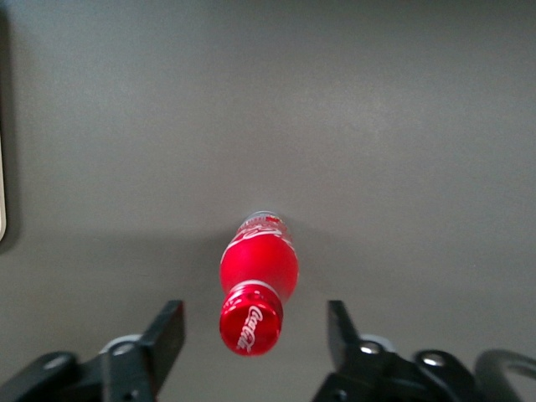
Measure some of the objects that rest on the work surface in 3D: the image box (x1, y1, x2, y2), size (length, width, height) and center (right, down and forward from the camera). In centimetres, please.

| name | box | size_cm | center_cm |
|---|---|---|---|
| red coca-cola bottle | [219, 212, 298, 356] | [4.5, 4.3, 17.9] | [-0.5, 3.7, 23.1] |

